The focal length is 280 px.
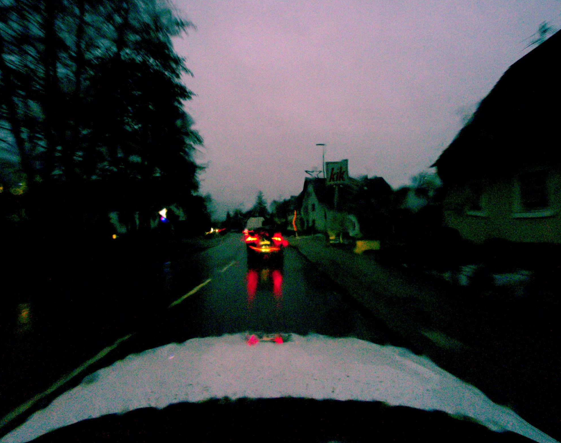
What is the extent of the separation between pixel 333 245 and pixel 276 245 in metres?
9.14

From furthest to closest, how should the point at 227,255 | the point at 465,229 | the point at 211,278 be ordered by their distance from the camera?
1. the point at 227,255
2. the point at 465,229
3. the point at 211,278

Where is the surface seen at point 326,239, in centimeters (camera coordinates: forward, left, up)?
(2209, -353, -143)

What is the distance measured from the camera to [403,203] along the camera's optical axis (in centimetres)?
2705

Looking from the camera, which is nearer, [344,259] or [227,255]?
[344,259]

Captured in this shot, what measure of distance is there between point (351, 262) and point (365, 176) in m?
47.6

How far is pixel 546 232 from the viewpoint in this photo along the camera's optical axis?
835 centimetres

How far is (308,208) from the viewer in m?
54.9

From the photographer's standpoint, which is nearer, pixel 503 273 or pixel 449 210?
pixel 503 273

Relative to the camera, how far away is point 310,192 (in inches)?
2115

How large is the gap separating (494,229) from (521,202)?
1.38m

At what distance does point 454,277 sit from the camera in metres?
7.31

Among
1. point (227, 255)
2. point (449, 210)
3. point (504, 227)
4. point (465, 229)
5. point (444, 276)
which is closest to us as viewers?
point (444, 276)

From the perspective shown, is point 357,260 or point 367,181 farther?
point 367,181

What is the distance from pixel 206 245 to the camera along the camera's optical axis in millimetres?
25960

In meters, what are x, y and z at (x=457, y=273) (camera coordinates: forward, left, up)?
(7.73, -4.77, -1.42)

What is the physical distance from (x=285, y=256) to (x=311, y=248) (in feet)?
22.9

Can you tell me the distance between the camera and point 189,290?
651cm

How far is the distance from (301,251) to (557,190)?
11.9m

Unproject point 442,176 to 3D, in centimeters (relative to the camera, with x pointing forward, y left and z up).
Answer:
(1276, -713, 195)

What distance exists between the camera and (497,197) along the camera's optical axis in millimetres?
10234

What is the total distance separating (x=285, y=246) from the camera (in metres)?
12.9

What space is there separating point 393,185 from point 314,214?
15623 millimetres
